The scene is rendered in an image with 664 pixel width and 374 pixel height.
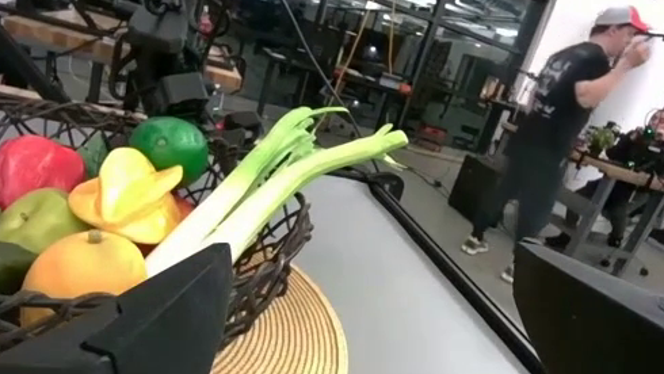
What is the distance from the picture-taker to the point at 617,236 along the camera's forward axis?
3.244m

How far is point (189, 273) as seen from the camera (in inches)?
3.41

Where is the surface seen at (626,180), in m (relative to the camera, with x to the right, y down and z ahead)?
(2.019, -0.042, 2.952)

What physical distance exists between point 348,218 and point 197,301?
0.682m

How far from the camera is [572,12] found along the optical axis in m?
4.798

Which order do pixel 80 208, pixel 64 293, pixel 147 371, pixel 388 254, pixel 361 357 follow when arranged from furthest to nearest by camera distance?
pixel 388 254
pixel 361 357
pixel 80 208
pixel 64 293
pixel 147 371

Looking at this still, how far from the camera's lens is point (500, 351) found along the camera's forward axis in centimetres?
48.3

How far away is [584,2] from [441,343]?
5.491m

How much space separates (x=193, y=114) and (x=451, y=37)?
4960 millimetres

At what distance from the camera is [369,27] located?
15.018 ft

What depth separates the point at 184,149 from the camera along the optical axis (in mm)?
374

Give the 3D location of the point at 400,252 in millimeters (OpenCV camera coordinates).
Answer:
(106, 102, 681)

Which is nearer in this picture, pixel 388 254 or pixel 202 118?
pixel 202 118

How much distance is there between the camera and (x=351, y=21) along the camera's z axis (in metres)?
4.525

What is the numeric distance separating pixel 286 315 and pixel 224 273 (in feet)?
1.134

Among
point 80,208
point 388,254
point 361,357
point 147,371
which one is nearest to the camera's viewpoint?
point 147,371

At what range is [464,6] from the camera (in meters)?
4.908

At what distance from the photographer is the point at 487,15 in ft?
16.378

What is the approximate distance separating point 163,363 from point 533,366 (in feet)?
1.607

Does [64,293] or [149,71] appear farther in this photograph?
[149,71]

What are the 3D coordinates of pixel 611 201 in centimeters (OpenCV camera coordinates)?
(201.9, 10.2, 311.3)

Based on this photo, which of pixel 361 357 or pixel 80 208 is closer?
pixel 80 208

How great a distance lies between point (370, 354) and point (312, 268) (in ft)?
0.513
